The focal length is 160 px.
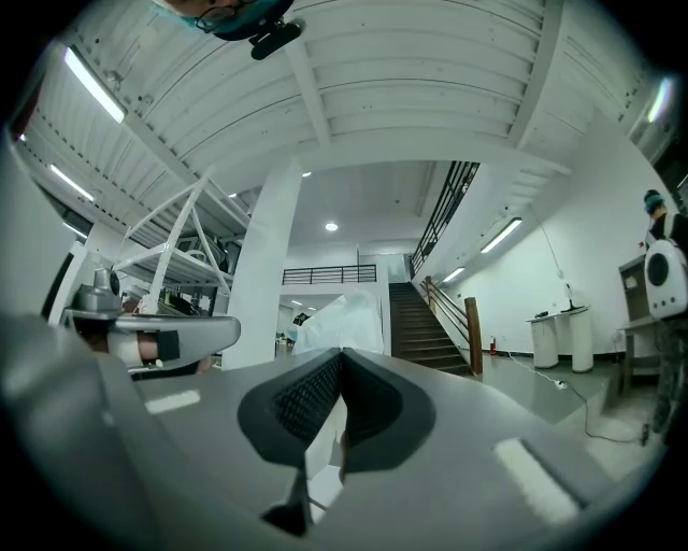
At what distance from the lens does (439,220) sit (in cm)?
338.7

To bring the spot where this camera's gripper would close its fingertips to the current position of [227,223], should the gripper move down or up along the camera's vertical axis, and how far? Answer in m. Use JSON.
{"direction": "up", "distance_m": 0.407}

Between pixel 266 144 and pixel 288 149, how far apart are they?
0.267 meters

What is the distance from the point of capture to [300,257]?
684.2cm

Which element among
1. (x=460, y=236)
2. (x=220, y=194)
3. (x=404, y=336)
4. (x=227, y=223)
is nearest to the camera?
(x=220, y=194)

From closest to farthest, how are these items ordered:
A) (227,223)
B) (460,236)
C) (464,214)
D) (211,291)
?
(227,223) → (464,214) → (460,236) → (211,291)

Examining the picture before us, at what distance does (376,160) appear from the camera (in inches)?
51.86

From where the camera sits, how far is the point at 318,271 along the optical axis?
6584 millimetres

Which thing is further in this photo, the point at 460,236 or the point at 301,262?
the point at 301,262

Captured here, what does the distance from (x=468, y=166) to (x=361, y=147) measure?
218.0 centimetres

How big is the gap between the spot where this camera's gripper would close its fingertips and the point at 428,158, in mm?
1734

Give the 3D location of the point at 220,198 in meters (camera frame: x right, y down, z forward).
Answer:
(-0.781, -0.451, 0.832)

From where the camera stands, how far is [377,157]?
129.7 centimetres

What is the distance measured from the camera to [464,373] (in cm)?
190.6

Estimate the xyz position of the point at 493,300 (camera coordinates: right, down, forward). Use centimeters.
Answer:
(317.7, 65.8, 269.3)

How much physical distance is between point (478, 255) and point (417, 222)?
282.4 centimetres

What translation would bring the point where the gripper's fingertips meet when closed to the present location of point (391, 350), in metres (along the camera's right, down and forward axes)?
(0.736, 1.182, 2.181)

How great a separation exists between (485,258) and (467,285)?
0.960 meters

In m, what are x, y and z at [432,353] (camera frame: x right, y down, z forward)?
(1.545, 1.464, 2.449)

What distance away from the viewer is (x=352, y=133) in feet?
4.224

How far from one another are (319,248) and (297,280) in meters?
1.680

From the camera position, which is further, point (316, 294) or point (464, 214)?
point (316, 294)

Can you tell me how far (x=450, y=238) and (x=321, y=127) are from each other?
289.8 cm

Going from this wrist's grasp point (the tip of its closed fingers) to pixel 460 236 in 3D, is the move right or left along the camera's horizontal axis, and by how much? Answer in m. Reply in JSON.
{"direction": "right", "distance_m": 2.172}

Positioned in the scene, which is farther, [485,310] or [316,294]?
[316,294]

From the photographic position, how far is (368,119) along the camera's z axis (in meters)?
1.153

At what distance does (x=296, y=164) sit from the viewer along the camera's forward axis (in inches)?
53.08
